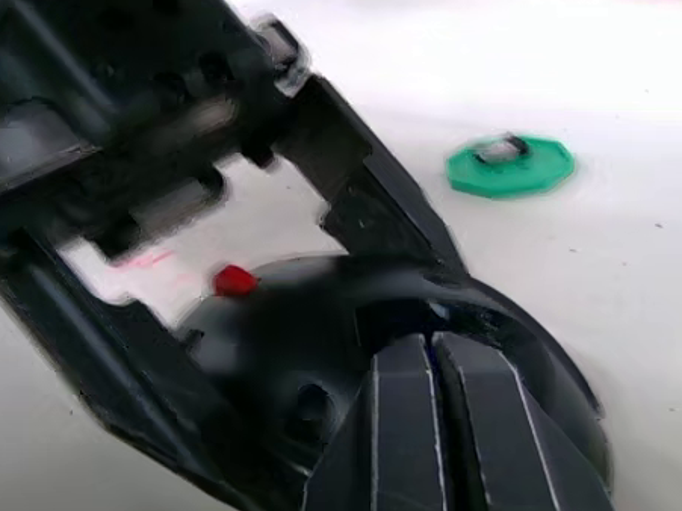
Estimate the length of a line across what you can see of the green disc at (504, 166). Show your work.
Real size: about 4.6 cm
Edge pixels: (446, 171), (573, 162)
Size in pixels = sqrt((573 - 446)^2 + (171 - 162)^2) = 127 px
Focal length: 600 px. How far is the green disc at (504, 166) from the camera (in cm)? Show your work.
Distance = focal length * real size / size in pixels = 600 * 4.6 / 127 = 21.7 cm
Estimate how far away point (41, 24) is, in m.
0.100
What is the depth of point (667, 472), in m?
0.115
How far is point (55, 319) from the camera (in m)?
0.102
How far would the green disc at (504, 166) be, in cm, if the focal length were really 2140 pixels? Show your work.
Distance = focal length * real size / size in pixels = 2140 * 4.6 / 127 = 77.5 cm
